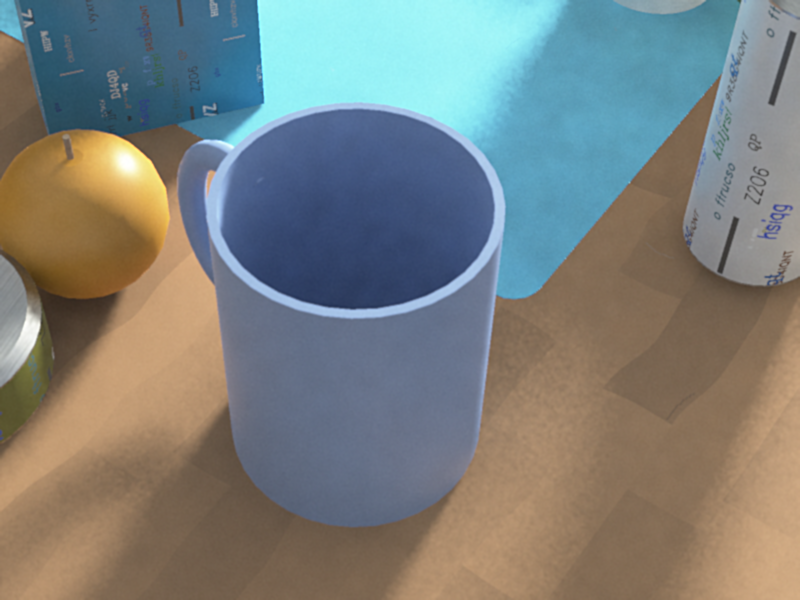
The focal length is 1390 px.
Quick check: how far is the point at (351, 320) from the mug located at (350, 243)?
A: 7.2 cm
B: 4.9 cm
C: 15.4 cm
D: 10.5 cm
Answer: D
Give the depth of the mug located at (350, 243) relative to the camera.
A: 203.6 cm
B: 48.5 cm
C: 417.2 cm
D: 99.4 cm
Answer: B
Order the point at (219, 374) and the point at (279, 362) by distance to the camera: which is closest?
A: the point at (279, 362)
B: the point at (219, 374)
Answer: A
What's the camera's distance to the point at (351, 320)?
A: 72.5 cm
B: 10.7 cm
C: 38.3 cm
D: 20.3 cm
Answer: C
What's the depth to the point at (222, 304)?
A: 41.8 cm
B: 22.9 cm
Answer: A
